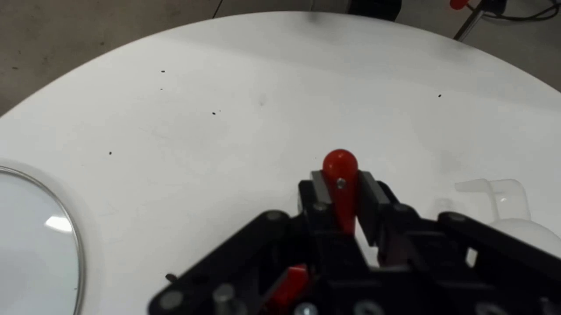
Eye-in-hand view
Q: Report the depth value at the spot at x=431, y=177. (Unit: m) Number only.
A: 0.340
Q: Does the camera see the spot at x=516, y=100 at a greater distance than the spot at x=239, y=264? Reply YES or NO.
A: YES.
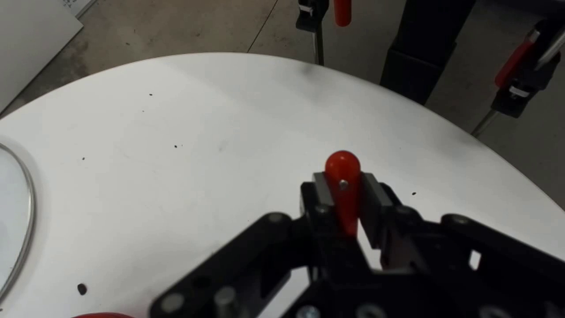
Q: Report the depth value at the spot at x=67, y=60. (Unit: m) Number only.
A: 1.441
Q: Does the camera see the spot at x=93, y=184 at a greater distance than the spot at x=212, y=16? Reply YES or NO.
A: NO.
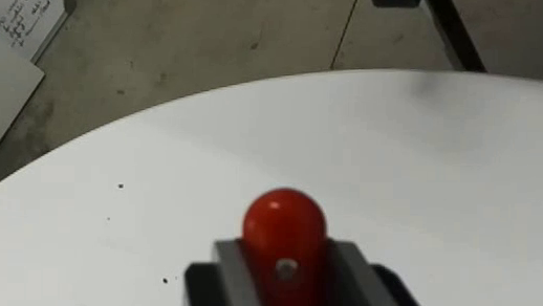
Q: Report the depth value at the spot at x=89, y=164. (Unit: m) Number only.
A: 0.514
Q: Does the camera see the spot at x=196, y=72 at a greater distance than the spot at x=128, y=200? Reply YES or NO.
A: YES.
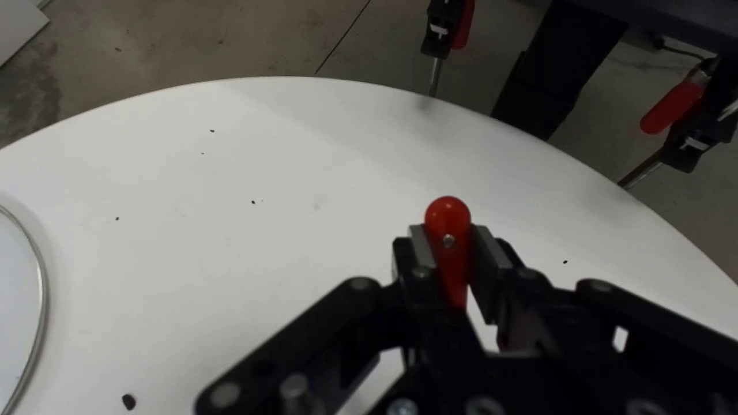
Q: Report the depth value at the spot at x=399, y=393. (Unit: m) Number only.
A: 0.088
Q: Does the camera see the spot at x=349, y=322 at a greater distance than the spot at x=511, y=208? Reply YES or NO.
A: NO.
